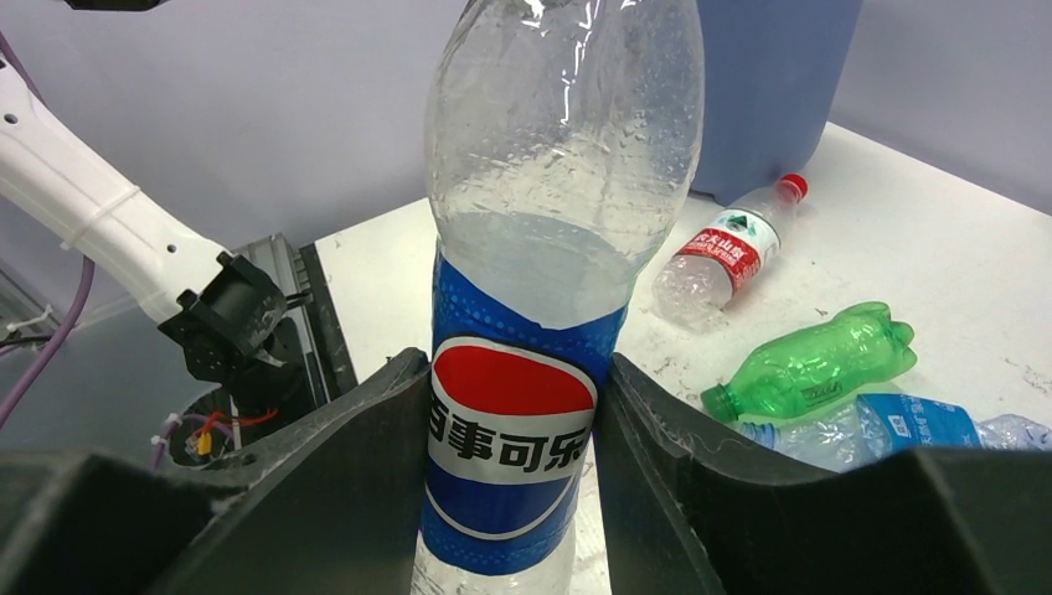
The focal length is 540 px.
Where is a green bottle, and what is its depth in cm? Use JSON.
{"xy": [805, 368], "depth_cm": 40.5}
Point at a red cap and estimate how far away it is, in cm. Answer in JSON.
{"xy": [794, 179], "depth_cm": 58.4}
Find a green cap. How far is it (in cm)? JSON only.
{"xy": [717, 403], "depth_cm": 42.4}
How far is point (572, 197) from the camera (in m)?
0.10
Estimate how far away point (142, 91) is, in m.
0.58
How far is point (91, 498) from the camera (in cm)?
3.4
